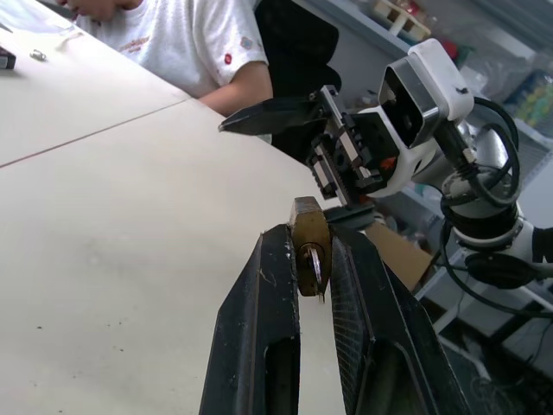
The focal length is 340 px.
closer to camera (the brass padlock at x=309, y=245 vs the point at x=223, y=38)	brass padlock at x=309, y=245
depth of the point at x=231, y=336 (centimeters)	6.2
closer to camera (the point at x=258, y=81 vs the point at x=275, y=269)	point at x=275, y=269
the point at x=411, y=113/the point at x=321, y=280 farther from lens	point at x=411, y=113
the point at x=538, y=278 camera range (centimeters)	33.7
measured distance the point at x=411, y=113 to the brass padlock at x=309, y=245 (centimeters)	13.5
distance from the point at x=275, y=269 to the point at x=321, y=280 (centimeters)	2.2
